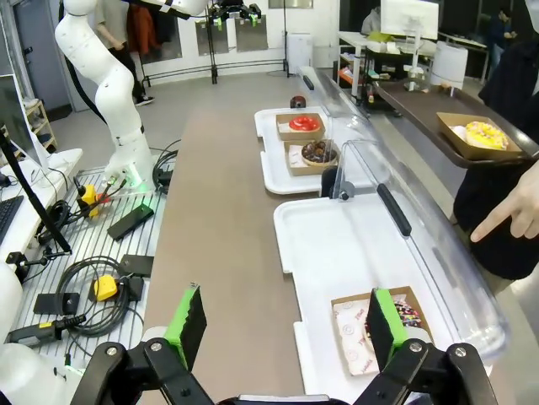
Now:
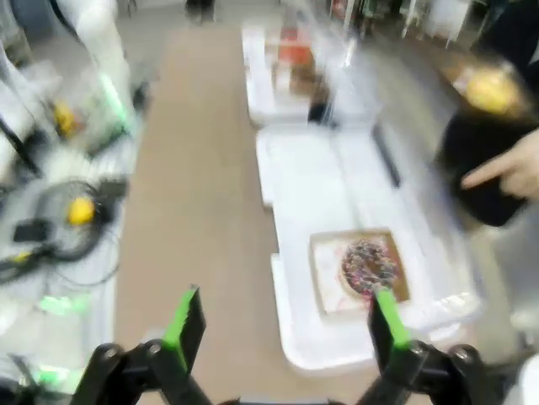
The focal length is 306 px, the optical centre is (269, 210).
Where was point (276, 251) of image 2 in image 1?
[299, 319]
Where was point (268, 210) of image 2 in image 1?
[288, 278]
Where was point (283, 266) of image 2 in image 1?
[306, 333]
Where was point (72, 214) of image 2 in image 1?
[96, 290]
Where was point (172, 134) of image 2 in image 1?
[192, 213]
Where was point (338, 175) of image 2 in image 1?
[356, 241]
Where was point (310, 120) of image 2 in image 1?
[323, 191]
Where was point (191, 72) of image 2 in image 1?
[207, 154]
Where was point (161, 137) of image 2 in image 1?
[181, 216]
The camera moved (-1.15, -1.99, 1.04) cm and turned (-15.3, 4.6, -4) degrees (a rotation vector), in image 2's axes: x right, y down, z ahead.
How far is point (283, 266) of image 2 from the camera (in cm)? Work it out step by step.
Same point in image 1: (306, 333)
Lens distortion: too large to triangulate
Depth ≈ 45.7 cm
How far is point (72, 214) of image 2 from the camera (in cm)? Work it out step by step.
Same point in image 1: (96, 290)
Lens distortion: too large to triangulate
Depth ≈ 63.0 cm
